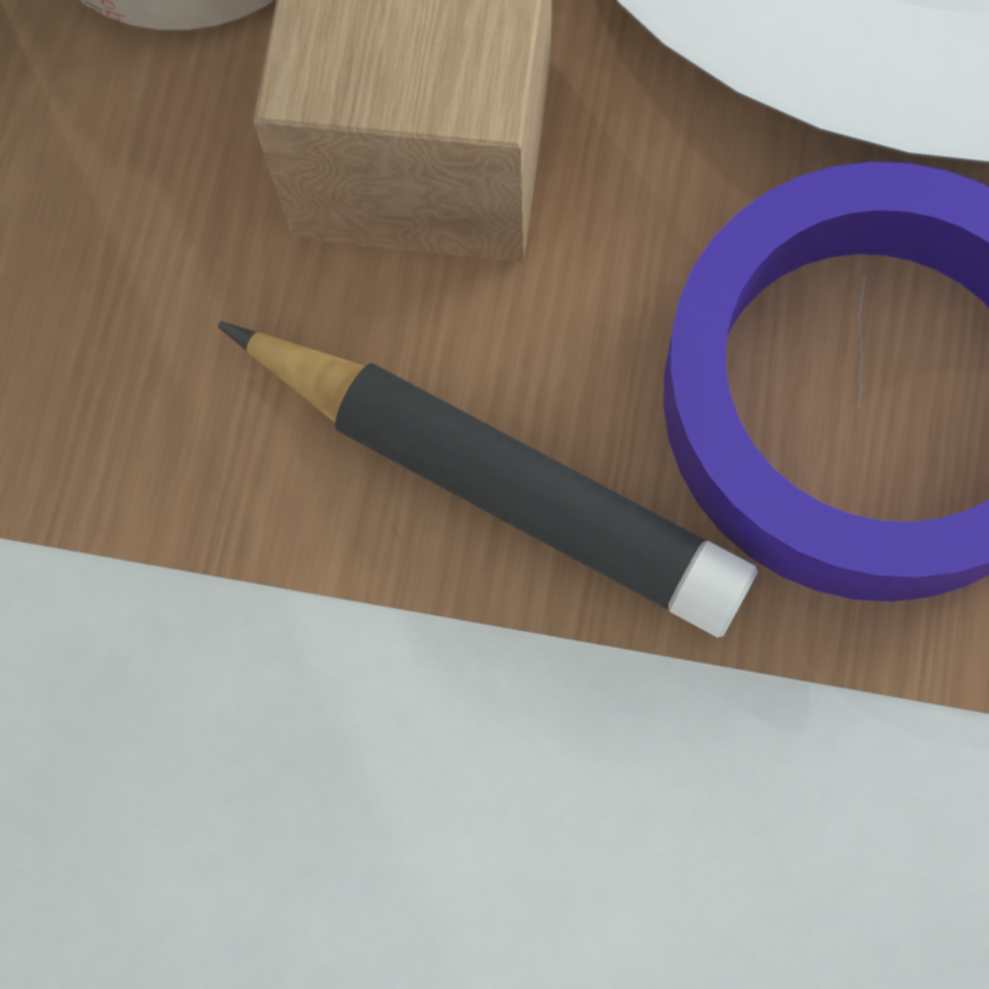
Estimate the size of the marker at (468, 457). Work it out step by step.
True size ≈ 14.1 cm
Endpoints: (219, 323), (740, 604)
Size in the image = sqrt((740 - 219)^2 + (604 - 323)^2) = 592 px
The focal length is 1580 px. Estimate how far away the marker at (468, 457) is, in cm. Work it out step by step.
Distance = focal length * true size / size in the image = 1580 * 14.1 / 592 = 37.6 cm
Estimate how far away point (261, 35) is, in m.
0.415
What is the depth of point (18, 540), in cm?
37.7
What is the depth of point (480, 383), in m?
0.385
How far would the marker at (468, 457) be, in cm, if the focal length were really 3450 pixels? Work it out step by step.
Distance = focal length * true size / size in the image = 3450 * 14.1 / 592 = 82.2 cm
